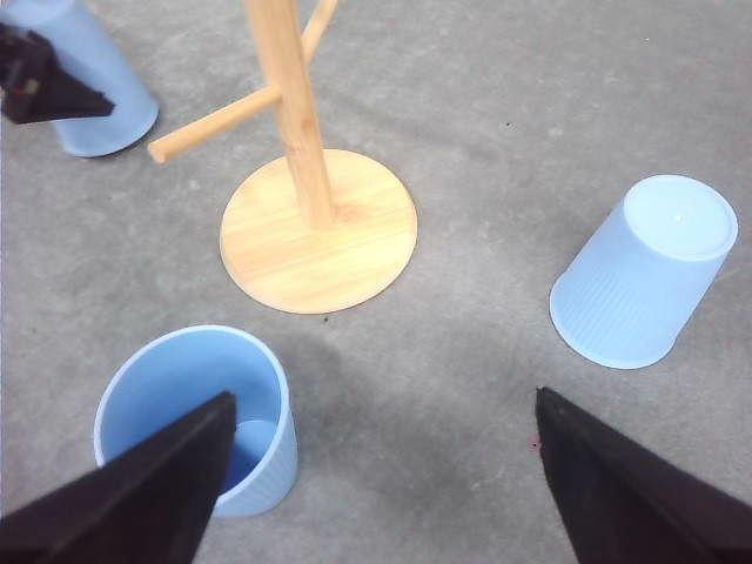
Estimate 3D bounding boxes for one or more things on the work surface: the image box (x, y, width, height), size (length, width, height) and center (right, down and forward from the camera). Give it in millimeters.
light blue plastic cup: [550, 175, 188, 194]; [68, 67, 108]; [154, 3, 313] mm

